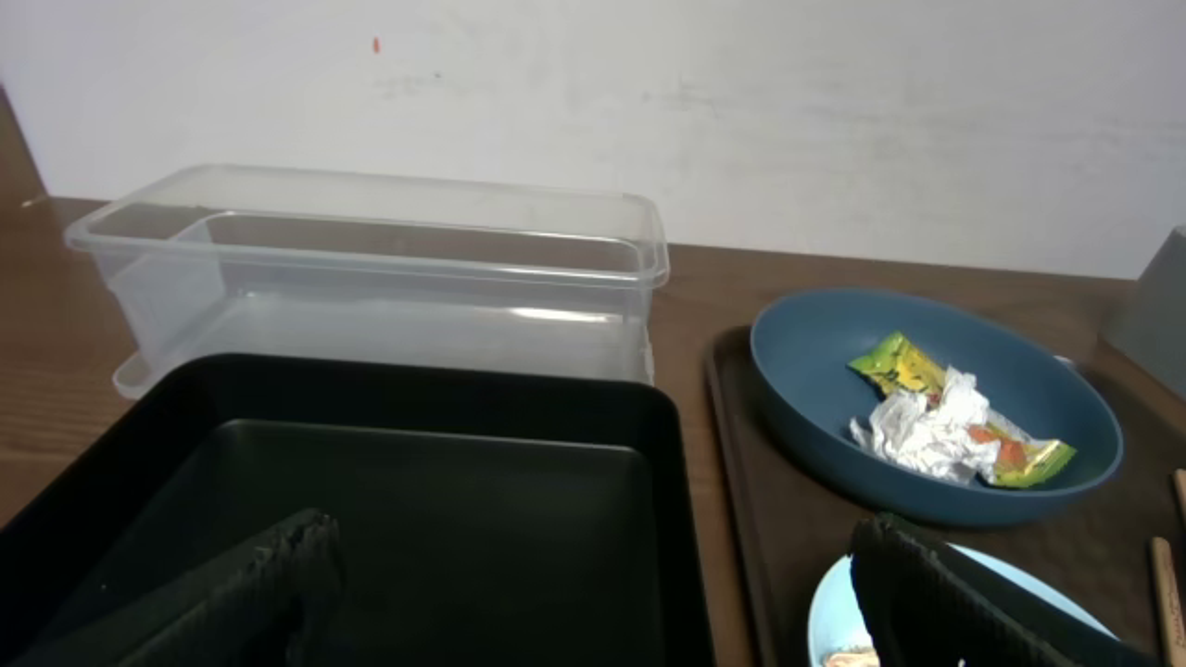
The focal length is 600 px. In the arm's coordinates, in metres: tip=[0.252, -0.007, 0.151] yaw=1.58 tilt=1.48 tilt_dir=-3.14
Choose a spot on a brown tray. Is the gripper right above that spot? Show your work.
Brown tray: pixel (1081, 549)
Where the gripper would land: below the image
Gap right in the image ≈ 0.263 m
Gap up in the image ≈ 0.141 m
Image right, in the arm's axes = (cos(yaw), sin(yaw)) = (cos(1.58), sin(1.58)) = (-0.009, 1.000)
Image up, in the arm's axes = (-sin(yaw), cos(yaw)) = (-1.000, -0.009)
Move = gap right · image right + gap up · image up = 0.263 · (-0.009, 1.000) + 0.141 · (-1.000, -0.009) = (-0.143, 0.262) m
Goal = tip + move = (0.252, -0.007) + (-0.143, 0.262) = (0.109, 0.255) m
Length of the move = √((-0.143)² + 0.262²) = 0.298 m
Lined up (within 0.02 m)? 0.298 ≥ 0.02, so no
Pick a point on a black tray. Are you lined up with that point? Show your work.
Black tray: pixel (495, 480)
Where the gripper would land: below the image
Gap right in the image ≈ -0.040 m
Gap up in the image ≈ 0.169 m
Image right, in the arm's axes = (cos(yaw), sin(yaw)) = (cos(1.58), sin(1.58)) = (-0.009, 1.000)
Image up, in the arm's axes = (-sin(yaw), cos(yaw)) = (-1.000, -0.009)
Move = gap right · image right + gap up · image up = -0.040 · (-0.009, 1.000) + 0.169 · (-1.000, -0.009) = (-0.169, -0.042) m
Goal = tip + move = (0.252, -0.007) + (-0.169, -0.042) = (0.083, -0.049) m
Length of the move = √((-0.169)² + (-0.042)²) = 0.174 m
Lined up (within 0.02 m)? 0.174 ≥ 0.02, so no
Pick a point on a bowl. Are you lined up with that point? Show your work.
Bowl: pixel (825, 325)
Where the gripper would land: below the image
Gap right in the image ≈ 0.178 m
Gap up in the image ≈ 0.315 m
Image right, in the arm's axes = (cos(yaw), sin(yaw)) = (cos(1.58), sin(1.58)) = (-0.009, 1.000)
Image up, in the arm's axes = (-sin(yaw), cos(yaw)) = (-1.000, -0.009)
Move = gap right · image right + gap up · image up = 0.178 · (-0.009, 1.000) + 0.315 · (-1.000, -0.009) = (-0.317, 0.175) m
Goal = tip + move = (0.252, -0.007) + (-0.317, 0.175) = (-0.065, 0.168) m
Length of the move = √((-0.317)² + 0.175²) = 0.362 m
Lined up (within 0.02 m)? 0.362 ≥ 0.02, so no
